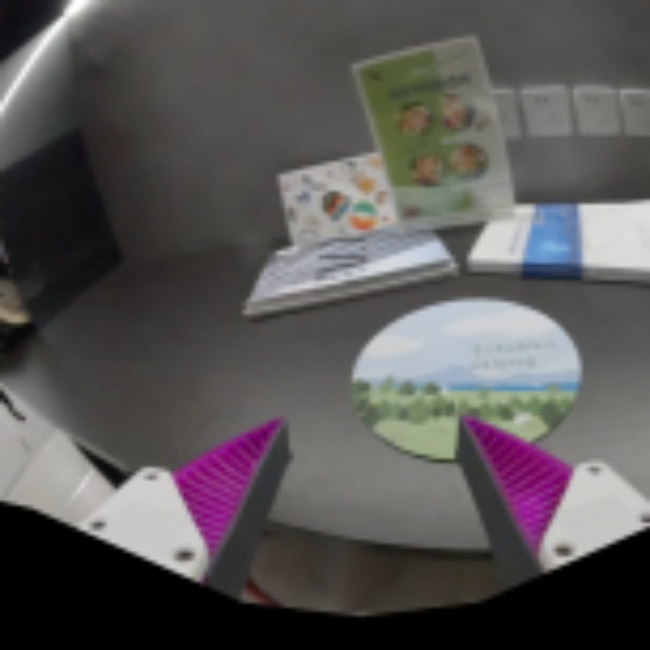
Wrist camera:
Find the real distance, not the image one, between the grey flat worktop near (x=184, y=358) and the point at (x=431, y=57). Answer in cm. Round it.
The point at (x=431, y=57) lies at a distance from the grey flat worktop near (x=184, y=358) of about 58 centimeters.
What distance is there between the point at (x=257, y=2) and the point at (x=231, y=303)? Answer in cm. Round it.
Measured point to point, the point at (x=257, y=2) and the point at (x=231, y=303) are 62 centimeters apart.
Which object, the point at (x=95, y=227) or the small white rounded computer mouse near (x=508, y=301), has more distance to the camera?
I'd need a view that shows the small white rounded computer mouse, and this one doesn't.
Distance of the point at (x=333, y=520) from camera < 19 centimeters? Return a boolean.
false
